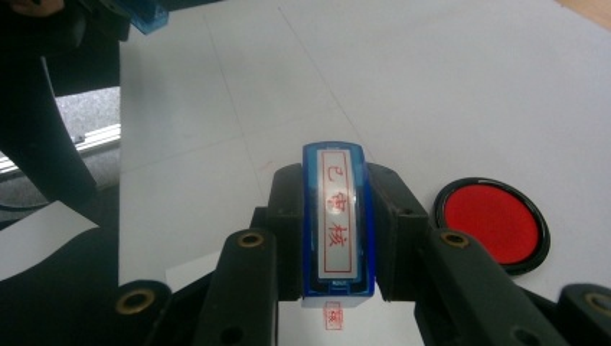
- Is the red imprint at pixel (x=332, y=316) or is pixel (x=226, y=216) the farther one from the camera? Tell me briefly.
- That would be pixel (x=226, y=216).
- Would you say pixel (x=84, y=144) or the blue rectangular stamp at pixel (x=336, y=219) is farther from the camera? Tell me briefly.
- Pixel (x=84, y=144) is further away.
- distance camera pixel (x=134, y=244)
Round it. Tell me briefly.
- Approximately 22 cm.
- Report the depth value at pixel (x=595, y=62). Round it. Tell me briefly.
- The camera is 30 cm from pixel (x=595, y=62).
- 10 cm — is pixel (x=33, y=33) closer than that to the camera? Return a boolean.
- False
